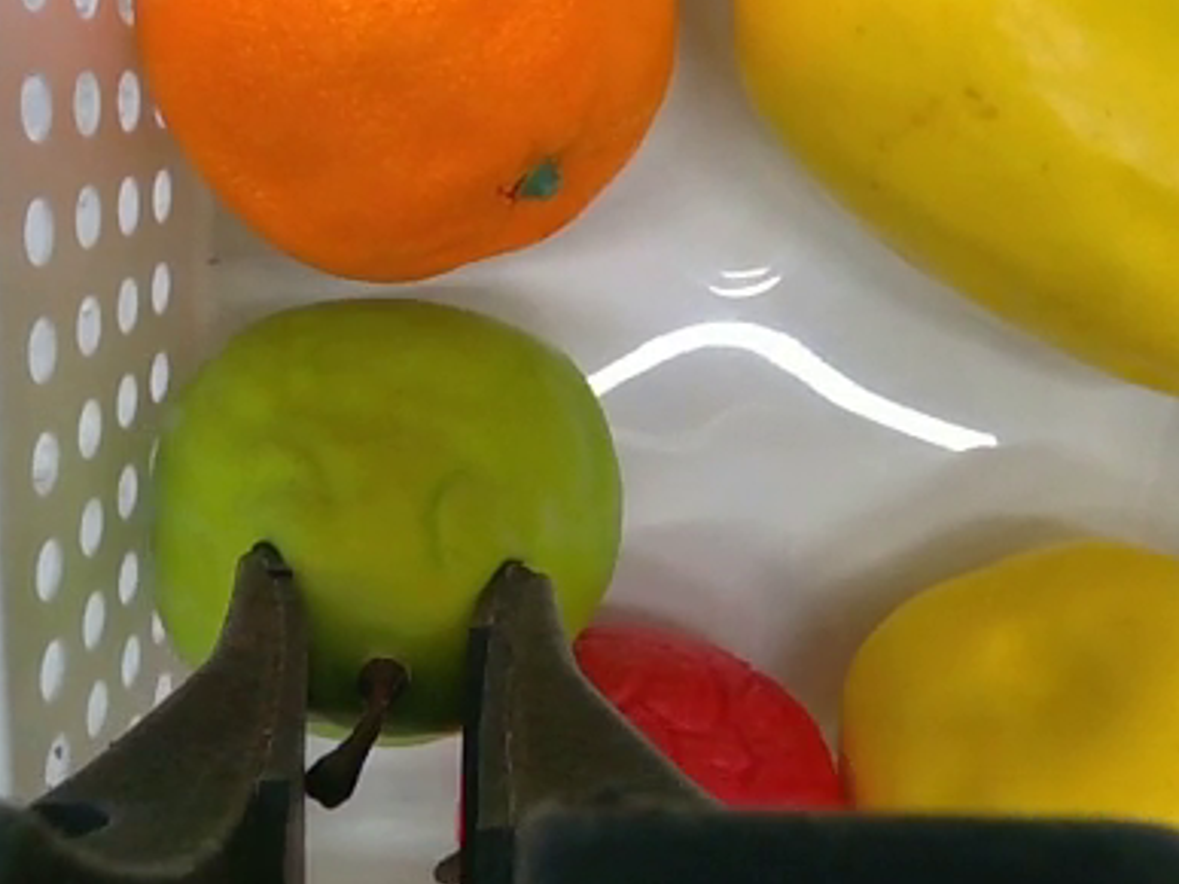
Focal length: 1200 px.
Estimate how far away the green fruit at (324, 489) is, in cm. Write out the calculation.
True span: about 6.8 cm
Edge pixels: (162, 435), (607, 584)
Span in pixels = sqrt((607 - 162)^2 + (584 - 435)^2) = 469 px
Distance from the camera = focal length * true span / span in pixels = 1200 * 6.8 / 469 = 17.4 cm
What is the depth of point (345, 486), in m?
0.155
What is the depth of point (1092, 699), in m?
0.179
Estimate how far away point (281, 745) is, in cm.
9.0
